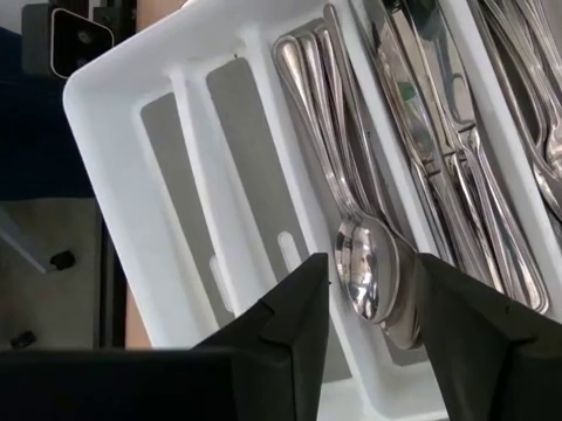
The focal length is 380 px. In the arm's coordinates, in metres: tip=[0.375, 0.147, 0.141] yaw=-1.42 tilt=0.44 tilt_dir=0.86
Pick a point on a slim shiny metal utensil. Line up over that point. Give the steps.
Slim shiny metal utensil: pixel (367, 259)
Spot straight below the gripper: (413, 238)
Offset right in the picture ≈ -0.024 m
Offset up in the picture ≈ -0.012 m
Picture right, in the arm's axes = (cos(yaw), sin(yaw)) = (cos(-1.42), sin(-1.42)) = (0.150, -0.989)
Picture up, in the arm's axes = (-sin(yaw), cos(yaw)) = (0.989, 0.150)
Move = offset right · picture right + offset up · picture up = -0.024 · (0.150, -0.989) + (-0.012) · (0.989, 0.150) = (-0.015, 0.022) m
Goal = tip + move = (0.375, 0.147) + (-0.015, 0.022) = (0.360, 0.169) m
Distance to move = √((-0.015)² + 0.022²) = 0.027 m
Already lined up (within 0.02 m)? 0.027 ≥ 0.02, so no
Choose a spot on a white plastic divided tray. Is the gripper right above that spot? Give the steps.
White plastic divided tray: pixel (262, 229)
Spot straight below the gripper: (413, 238)
Offset right in the picture ≈ -0.106 m
Offset up in the picture ≈ 0.000 m
Picture right, in the arm's axes = (cos(yaw), sin(yaw)) = (cos(-1.42), sin(-1.42)) = (0.150, -0.989)
Picture up, in the arm's axes = (-sin(yaw), cos(yaw)) = (0.989, 0.150)
Move = offset right · picture right + offset up · picture up = -0.106 · (0.150, -0.989) + 0.000 · (0.989, 0.150) = (-0.016, 0.105) m
Goal = tip + move = (0.375, 0.147) + (-0.016, 0.105) = (0.359, 0.252) m
Distance to move = √((-0.016)² + 0.105²) = 0.106 m
Lined up (within 0.02 m)? 0.106 ≥ 0.02, so no
